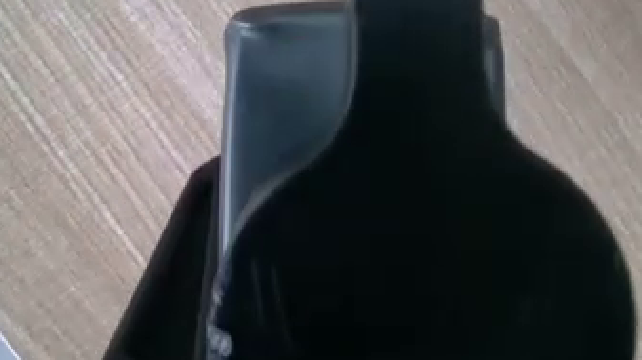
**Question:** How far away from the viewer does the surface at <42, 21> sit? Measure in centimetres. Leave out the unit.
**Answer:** 25.0

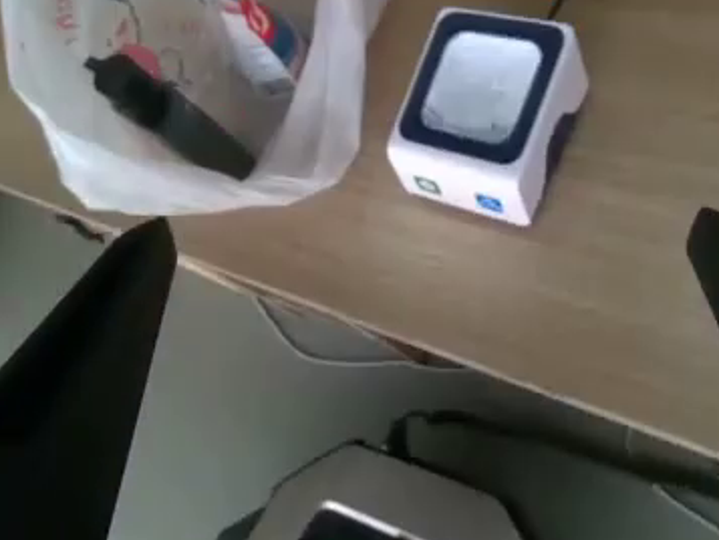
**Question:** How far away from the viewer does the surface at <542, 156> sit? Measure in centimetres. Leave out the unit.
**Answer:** 40.4

